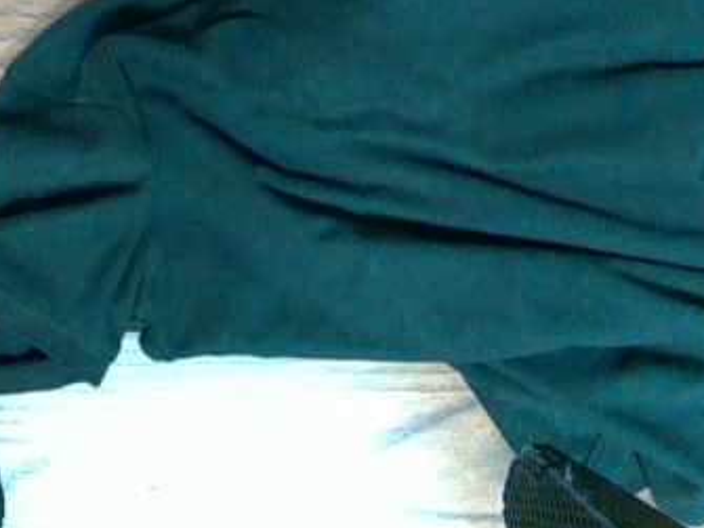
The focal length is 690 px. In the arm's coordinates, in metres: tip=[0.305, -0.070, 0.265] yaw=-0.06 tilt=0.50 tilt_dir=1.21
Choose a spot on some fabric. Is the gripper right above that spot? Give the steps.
Fabric: at (389, 137)
Spot straight below the gripper: (171, 314)
Gap right in the image ~ 0.114 m
Gap up in the image ~ 0.096 m
Image right, in the arm's axes = (cos(yaw), sin(yaw)) = (cos(-0.06), sin(-0.06)) = (0.998, -0.060)
Image up, in the arm's axes = (-sin(yaw), cos(yaw)) = (0.060, 0.998)
Move = gap right * image right + gap up * image up = 0.114 * (0.998, -0.060) + 0.096 * (0.060, 0.998) = (0.120, 0.089) m
Goal = tip + move = (0.305, -0.070) + (0.120, 0.089) = (0.425, 0.019) m
Length of the move = sqrt(0.120**2 + 0.089**2) = 0.149 m
Lined up (within 0.02 m)? 0.149 >= 0.02, so no
